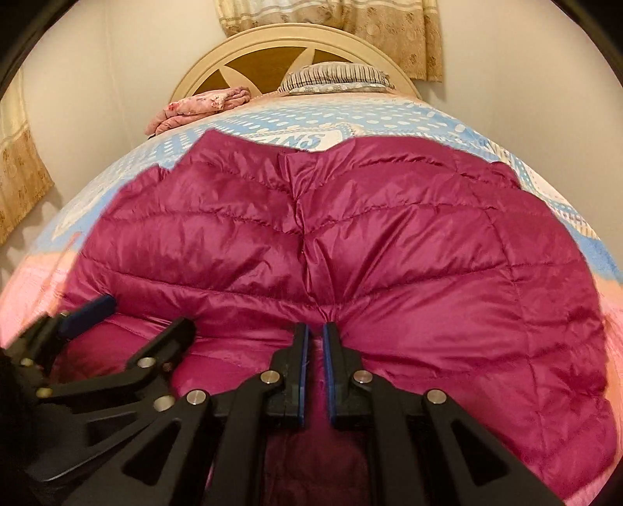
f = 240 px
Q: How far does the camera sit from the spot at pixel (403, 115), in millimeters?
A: 474 millimeters
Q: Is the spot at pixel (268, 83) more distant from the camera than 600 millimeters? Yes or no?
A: yes
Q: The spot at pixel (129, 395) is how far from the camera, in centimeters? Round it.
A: 7 centimeters
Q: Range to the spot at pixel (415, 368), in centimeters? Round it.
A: 9 centimeters
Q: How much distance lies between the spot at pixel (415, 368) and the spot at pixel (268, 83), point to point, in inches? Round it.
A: 64 inches
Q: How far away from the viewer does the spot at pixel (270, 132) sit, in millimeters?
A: 422 millimeters
